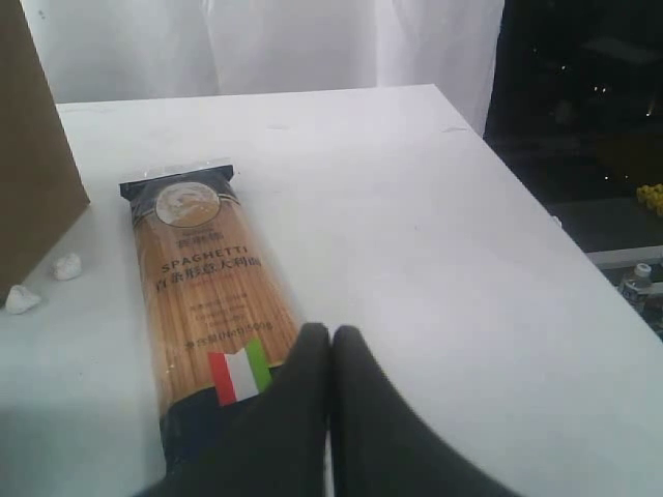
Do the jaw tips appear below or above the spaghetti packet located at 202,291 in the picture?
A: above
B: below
B
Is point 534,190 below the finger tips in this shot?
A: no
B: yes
A
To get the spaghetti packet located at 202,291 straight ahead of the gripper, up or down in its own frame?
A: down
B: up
A
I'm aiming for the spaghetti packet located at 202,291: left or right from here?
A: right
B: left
B
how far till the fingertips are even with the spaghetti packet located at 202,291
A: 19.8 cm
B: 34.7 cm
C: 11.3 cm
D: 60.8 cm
A
